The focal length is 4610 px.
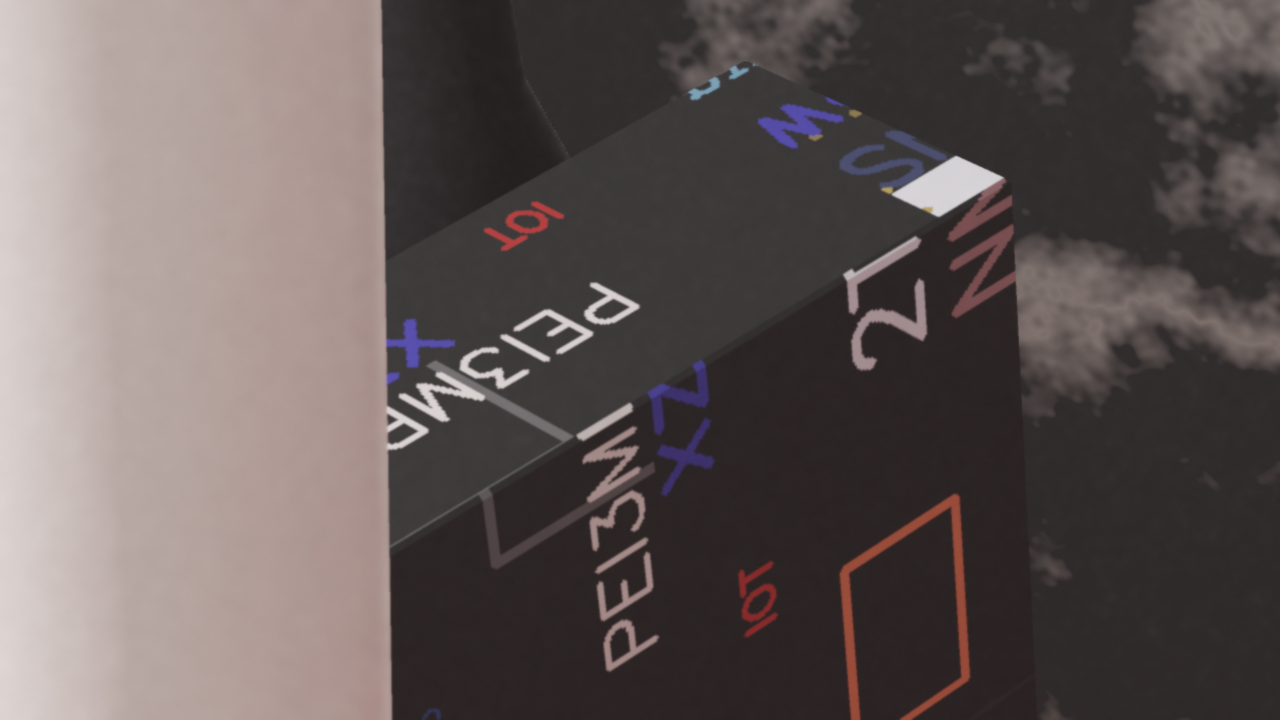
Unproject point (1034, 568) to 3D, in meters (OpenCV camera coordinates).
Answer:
(0.114, 0.060, 1.328)

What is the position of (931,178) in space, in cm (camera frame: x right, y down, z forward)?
(4.5, -2.8, 71.1)

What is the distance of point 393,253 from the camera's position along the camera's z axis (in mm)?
822

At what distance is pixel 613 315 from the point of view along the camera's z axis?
687mm

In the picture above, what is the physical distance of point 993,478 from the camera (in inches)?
28.92

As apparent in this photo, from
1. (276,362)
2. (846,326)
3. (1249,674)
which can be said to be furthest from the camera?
(1249,674)

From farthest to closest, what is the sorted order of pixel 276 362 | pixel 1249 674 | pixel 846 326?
pixel 1249 674 → pixel 846 326 → pixel 276 362

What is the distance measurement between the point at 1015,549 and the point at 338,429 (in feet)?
0.907

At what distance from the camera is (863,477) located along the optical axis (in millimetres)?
711

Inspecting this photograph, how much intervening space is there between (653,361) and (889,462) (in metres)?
0.056

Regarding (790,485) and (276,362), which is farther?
(790,485)

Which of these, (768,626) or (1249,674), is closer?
(768,626)

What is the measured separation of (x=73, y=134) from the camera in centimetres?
45.9

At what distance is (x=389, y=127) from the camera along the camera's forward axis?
0.816 m

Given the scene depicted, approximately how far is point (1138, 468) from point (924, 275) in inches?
23.56

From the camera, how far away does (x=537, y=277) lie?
2.287 feet

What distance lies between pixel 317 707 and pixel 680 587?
7.70 inches

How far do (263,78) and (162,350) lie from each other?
1.20 inches

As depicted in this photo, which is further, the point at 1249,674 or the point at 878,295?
the point at 1249,674

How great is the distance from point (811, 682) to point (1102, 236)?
1.797 feet

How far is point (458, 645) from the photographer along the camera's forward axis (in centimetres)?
65.9

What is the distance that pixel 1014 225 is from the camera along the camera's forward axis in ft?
4.144

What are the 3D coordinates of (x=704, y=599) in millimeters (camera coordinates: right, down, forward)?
(10, 36, 695)
